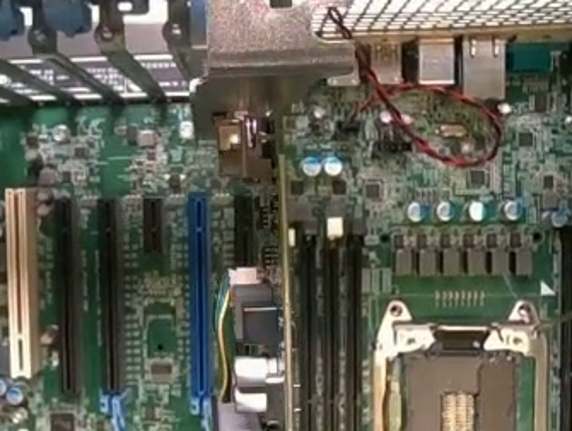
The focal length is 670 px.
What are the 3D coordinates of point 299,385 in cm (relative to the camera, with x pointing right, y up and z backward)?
(0.6, -7.7, -30.7)

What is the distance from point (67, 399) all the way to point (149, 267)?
0.074 metres

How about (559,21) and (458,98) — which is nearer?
(559,21)

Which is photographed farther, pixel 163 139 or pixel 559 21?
pixel 163 139

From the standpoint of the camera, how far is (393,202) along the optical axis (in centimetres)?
31.1

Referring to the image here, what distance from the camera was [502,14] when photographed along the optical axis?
0.256 meters

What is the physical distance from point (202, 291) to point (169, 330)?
0.025 meters

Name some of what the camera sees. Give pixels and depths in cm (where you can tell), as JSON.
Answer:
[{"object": "CPU socket", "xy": [465, 404], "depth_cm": 31.4}, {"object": "gpu", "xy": [253, 320]}]

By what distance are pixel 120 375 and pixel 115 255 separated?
0.057 m

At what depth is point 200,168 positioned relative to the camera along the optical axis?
306mm

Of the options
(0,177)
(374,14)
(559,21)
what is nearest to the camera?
(374,14)

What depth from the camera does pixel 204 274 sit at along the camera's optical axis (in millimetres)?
303

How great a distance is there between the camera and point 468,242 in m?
0.312

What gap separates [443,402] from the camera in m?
0.313

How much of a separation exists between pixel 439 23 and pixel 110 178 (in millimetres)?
155

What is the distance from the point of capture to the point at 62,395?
0.305 m

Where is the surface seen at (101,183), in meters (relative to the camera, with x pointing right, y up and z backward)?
(-0.086, 0.015, -0.304)

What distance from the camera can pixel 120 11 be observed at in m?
0.194
